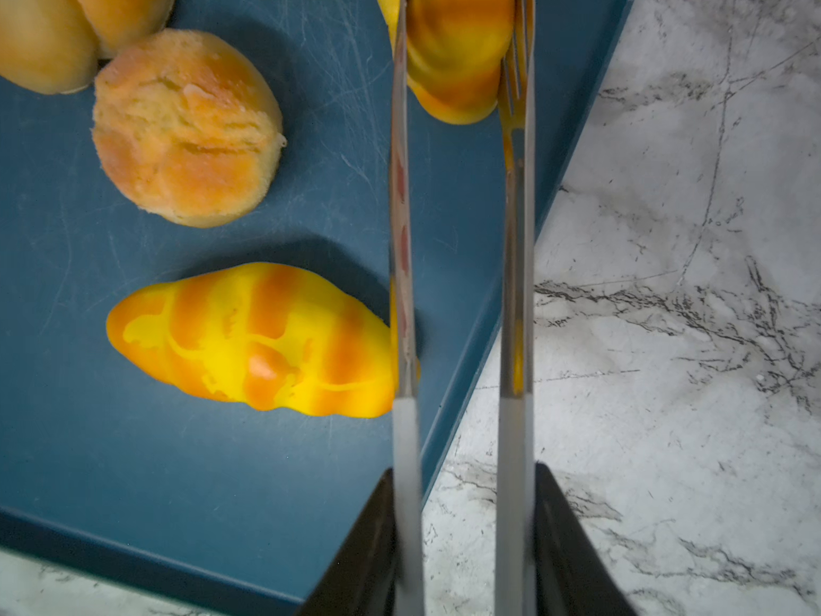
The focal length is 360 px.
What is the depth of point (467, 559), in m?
0.211
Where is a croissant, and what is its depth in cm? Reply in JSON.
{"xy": [254, 337], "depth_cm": 13.7}
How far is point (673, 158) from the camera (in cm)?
18.0
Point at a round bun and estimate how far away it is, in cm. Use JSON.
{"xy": [186, 129], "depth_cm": 12.6}
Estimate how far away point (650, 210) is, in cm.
18.4
